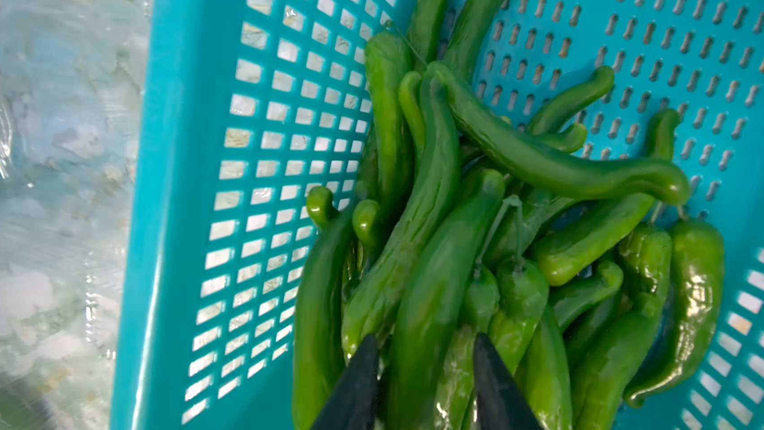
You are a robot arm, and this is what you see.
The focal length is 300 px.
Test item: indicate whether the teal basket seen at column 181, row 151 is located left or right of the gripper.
Left.
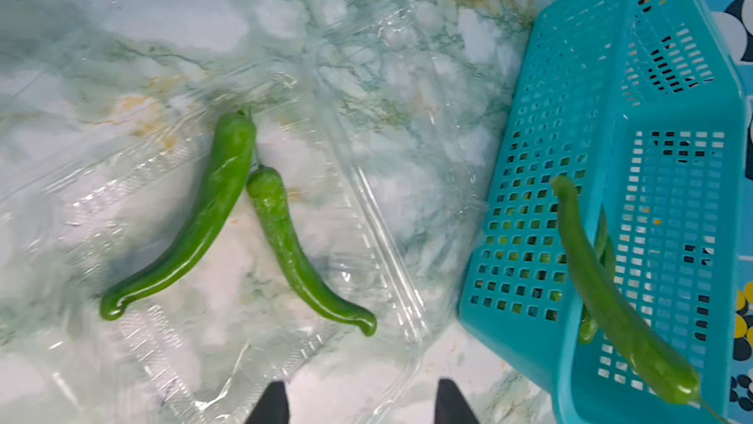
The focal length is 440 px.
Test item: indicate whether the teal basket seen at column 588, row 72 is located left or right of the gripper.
Right.
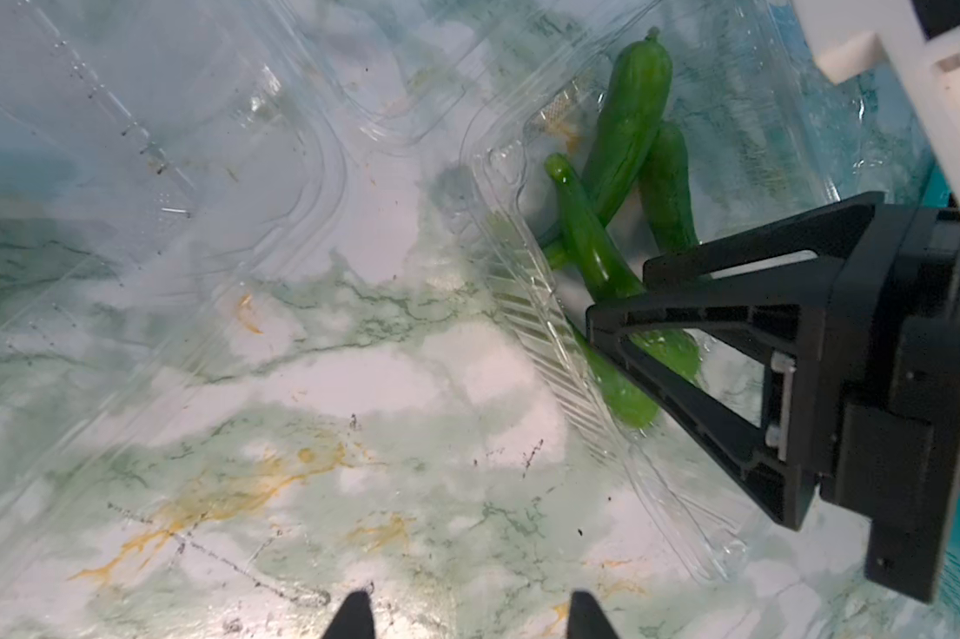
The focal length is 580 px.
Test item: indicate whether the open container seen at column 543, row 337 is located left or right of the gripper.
Right.
